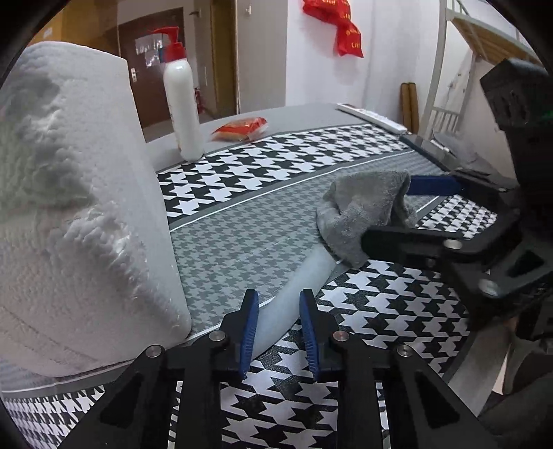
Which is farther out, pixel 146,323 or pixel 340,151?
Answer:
pixel 340,151
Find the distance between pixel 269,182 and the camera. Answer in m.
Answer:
0.229
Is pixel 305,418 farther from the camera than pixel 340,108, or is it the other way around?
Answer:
pixel 340,108
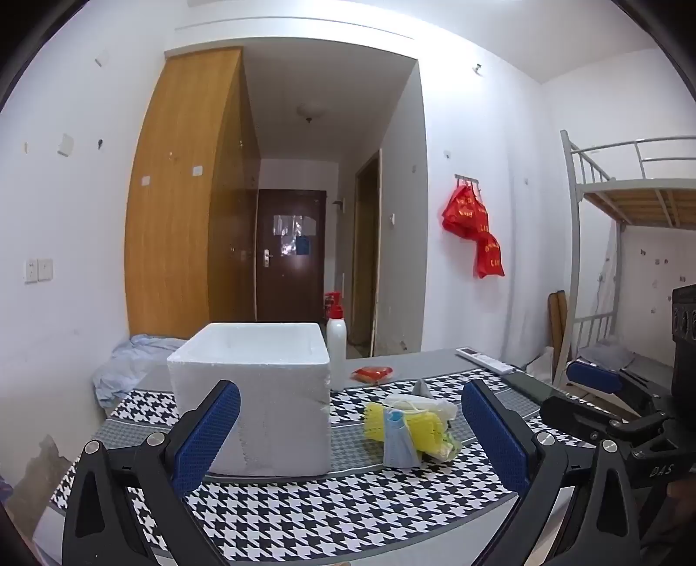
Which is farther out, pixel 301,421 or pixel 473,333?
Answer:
pixel 473,333
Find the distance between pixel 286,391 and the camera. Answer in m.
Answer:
0.259
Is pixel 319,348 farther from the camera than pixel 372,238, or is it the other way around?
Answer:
pixel 372,238
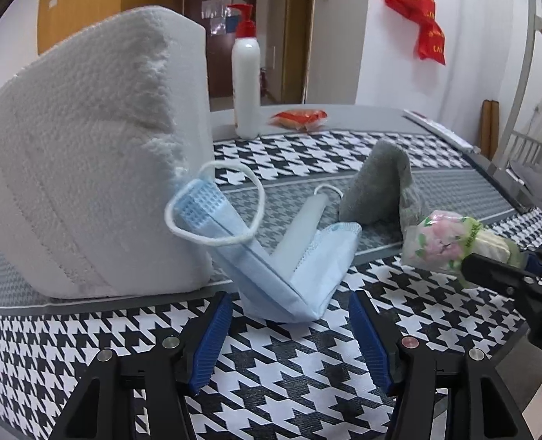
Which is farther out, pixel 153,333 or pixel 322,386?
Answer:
pixel 153,333
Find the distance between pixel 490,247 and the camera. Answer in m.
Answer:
0.105
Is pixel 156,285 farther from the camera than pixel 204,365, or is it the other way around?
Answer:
pixel 156,285
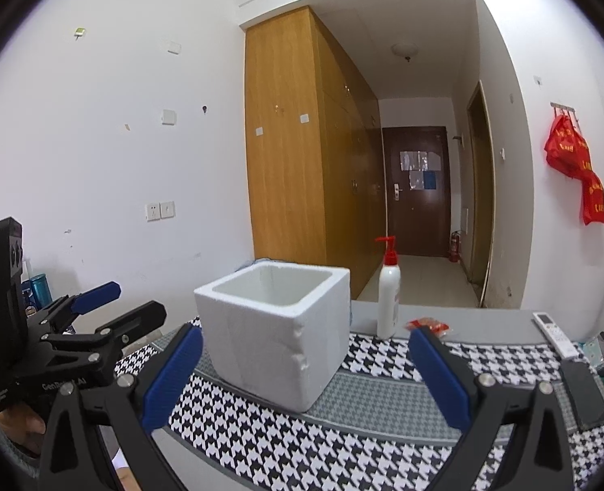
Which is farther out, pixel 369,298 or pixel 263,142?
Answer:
pixel 369,298
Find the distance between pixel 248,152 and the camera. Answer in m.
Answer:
1.727
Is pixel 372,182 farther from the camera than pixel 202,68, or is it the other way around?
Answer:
pixel 372,182
